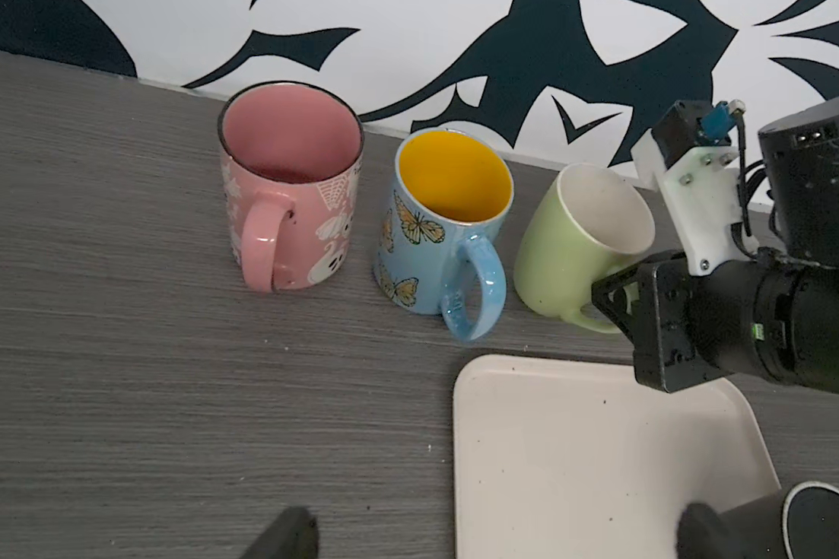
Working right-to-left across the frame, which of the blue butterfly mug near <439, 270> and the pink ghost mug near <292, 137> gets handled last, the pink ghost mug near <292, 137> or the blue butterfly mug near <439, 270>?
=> the pink ghost mug
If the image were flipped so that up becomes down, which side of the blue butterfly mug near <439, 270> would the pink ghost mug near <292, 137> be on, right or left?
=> left
